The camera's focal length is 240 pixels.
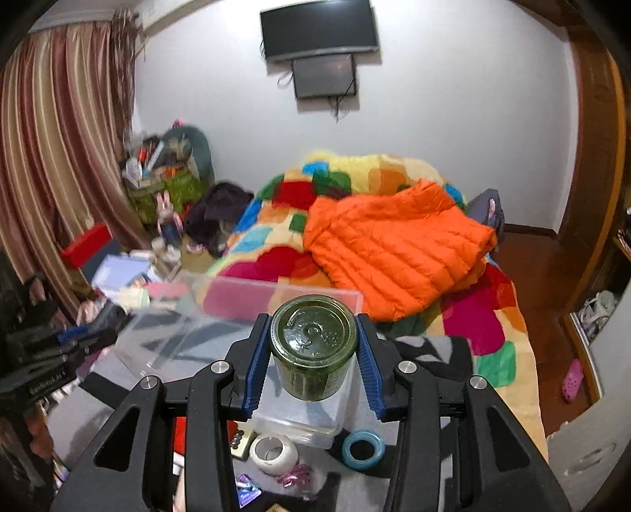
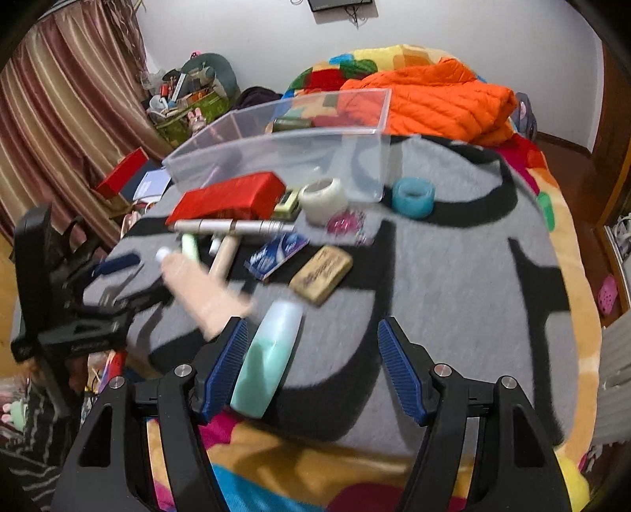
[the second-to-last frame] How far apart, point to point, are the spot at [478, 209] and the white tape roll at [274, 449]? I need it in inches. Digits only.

69.1

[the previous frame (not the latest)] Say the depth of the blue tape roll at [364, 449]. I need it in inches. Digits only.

6.7

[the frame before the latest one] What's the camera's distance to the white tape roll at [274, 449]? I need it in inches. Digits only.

6.5

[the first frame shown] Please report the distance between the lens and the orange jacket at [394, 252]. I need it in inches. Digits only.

19.1

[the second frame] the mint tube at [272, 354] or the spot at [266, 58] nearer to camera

mint tube at [272, 354]

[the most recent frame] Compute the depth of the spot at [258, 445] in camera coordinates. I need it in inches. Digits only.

5.4

